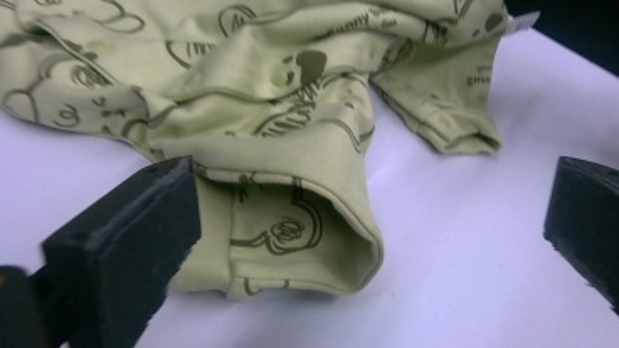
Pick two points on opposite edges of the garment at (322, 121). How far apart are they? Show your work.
True size ≈ 27.9 cm
Edge pixels: (26, 121), (492, 121)
Size in the image = 492 − 26 = 466 px
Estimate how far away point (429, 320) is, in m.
0.17
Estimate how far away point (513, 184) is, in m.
0.26
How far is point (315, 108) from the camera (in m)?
0.19
